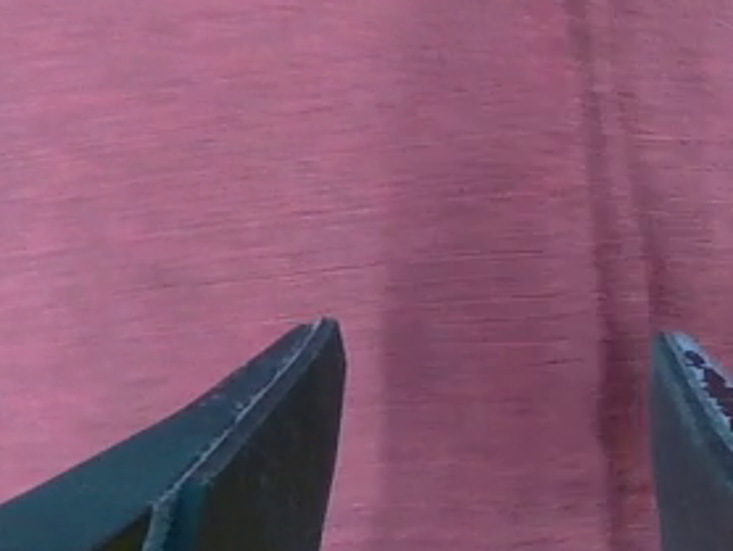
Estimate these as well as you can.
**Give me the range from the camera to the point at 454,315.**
18.0 centimeters

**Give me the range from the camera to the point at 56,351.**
20.7 centimeters

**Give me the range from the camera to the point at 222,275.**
19.3 centimeters

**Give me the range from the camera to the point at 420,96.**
17.4 centimeters

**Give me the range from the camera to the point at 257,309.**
19.3 centimeters

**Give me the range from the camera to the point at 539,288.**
17.5 centimeters

